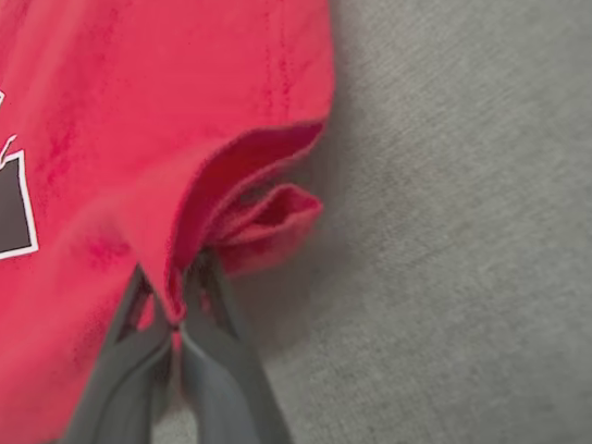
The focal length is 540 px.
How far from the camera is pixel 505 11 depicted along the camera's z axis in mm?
122

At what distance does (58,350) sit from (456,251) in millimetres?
100

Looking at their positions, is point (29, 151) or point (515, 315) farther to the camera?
point (29, 151)

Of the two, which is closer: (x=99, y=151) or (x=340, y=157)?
(x=340, y=157)

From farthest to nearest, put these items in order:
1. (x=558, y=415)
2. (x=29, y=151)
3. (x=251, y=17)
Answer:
1. (x=29, y=151)
2. (x=251, y=17)
3. (x=558, y=415)

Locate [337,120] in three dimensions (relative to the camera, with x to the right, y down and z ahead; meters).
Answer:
(0.010, -0.026, 0.138)

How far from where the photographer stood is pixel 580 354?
0.099 m

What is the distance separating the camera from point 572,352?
10.0cm

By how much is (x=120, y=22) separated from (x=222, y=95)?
69mm

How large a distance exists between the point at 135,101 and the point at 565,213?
0.126m

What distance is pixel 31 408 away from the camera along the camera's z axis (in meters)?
0.149

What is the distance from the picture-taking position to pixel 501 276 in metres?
0.110

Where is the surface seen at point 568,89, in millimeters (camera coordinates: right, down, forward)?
(51, -25, 112)

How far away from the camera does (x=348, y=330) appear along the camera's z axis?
4.85 inches

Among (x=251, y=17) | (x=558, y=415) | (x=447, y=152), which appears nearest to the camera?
(x=558, y=415)

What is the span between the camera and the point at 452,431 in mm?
107

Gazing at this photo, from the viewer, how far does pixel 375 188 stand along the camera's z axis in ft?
0.417

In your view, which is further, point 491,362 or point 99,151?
point 99,151

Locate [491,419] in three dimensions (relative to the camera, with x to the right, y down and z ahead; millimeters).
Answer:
(32, 33, 104)

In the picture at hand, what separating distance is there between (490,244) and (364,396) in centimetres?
3.9

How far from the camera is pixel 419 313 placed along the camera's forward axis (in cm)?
11.6
